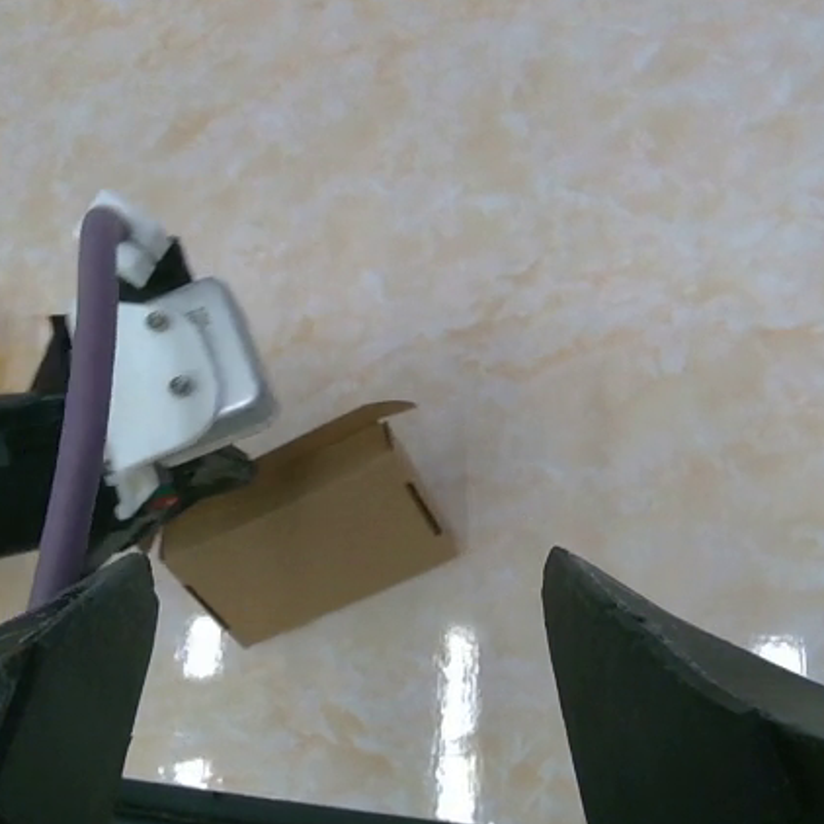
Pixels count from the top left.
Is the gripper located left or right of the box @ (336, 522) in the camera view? right
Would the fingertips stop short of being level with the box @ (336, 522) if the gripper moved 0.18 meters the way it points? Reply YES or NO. NO
